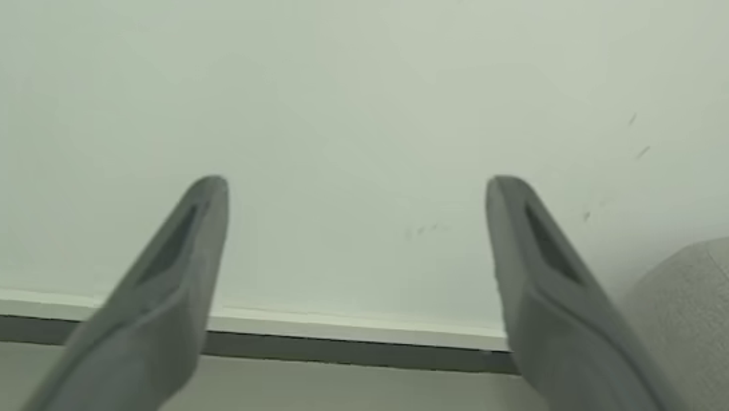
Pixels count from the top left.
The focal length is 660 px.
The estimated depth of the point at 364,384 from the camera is 32.4 in.
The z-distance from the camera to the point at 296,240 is 28.6 in.
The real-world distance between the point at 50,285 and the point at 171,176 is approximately 7.9 in.
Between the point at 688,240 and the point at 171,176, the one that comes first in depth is the point at 171,176.
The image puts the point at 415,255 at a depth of 29.9 in.
